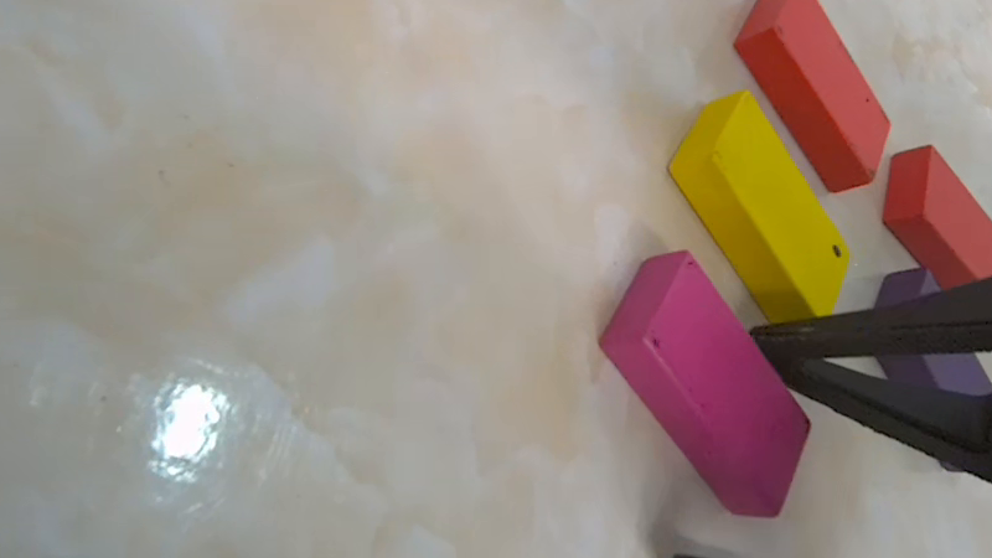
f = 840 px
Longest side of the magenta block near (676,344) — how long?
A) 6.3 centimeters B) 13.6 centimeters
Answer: A)
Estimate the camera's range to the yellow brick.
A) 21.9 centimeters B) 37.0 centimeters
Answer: A)
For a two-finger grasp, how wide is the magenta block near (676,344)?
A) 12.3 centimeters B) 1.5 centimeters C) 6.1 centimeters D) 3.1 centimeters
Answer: D)
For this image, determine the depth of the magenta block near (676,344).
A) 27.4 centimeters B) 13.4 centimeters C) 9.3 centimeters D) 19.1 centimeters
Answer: D)
